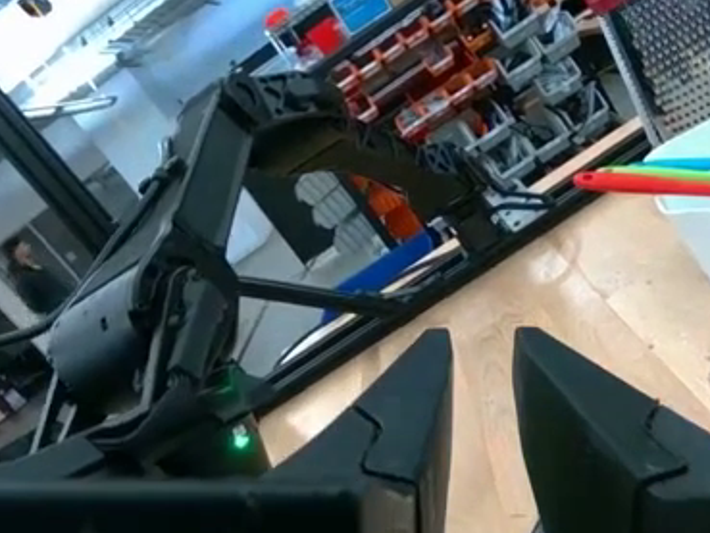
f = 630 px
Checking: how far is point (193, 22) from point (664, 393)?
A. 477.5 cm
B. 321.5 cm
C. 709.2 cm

A.

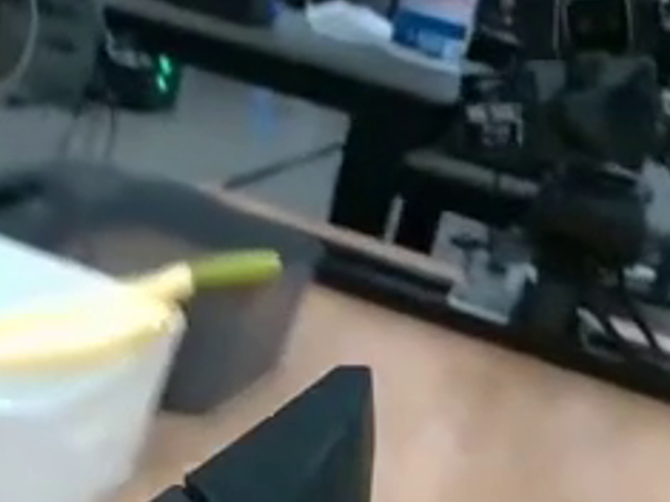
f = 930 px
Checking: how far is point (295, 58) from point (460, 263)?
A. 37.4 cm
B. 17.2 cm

A.

